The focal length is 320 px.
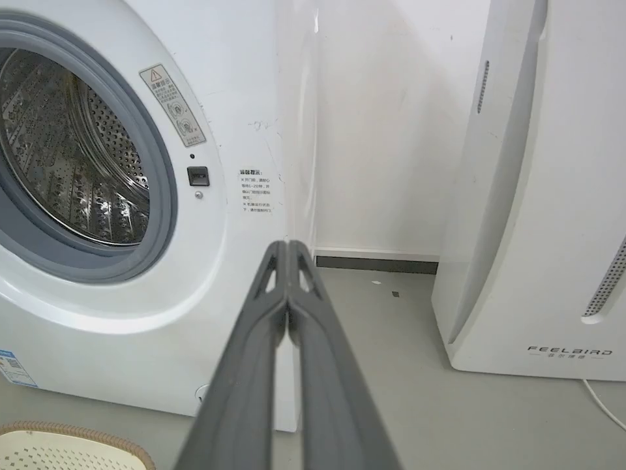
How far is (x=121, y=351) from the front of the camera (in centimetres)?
48.5

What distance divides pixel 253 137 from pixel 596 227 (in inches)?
19.64

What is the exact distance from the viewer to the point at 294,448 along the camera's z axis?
553 mm

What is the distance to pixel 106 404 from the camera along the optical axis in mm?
600

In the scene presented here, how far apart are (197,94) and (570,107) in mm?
445

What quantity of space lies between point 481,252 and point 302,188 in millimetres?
331

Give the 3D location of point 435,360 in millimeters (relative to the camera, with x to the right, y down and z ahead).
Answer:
(264, 272, 721)

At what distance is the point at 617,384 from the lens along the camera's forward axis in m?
0.67

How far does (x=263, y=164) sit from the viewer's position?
1.012ft

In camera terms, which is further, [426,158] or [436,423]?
[426,158]

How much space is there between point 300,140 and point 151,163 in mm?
196

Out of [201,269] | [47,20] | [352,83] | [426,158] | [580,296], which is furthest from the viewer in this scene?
[426,158]

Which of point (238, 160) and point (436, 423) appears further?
point (436, 423)

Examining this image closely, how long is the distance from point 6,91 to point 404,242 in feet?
2.95

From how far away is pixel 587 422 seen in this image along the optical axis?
1.986ft

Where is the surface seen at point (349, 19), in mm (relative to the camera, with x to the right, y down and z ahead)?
(76, -453, 672)

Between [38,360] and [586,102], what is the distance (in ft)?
3.06

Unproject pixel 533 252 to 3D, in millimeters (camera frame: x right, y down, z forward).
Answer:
(331, 26, 509)

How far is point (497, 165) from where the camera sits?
495mm

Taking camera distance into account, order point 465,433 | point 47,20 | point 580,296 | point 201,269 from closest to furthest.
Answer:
point 47,20 → point 201,269 → point 580,296 → point 465,433

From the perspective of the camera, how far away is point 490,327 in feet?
1.99

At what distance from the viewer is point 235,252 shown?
0.36 metres

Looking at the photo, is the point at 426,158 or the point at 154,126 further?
the point at 426,158
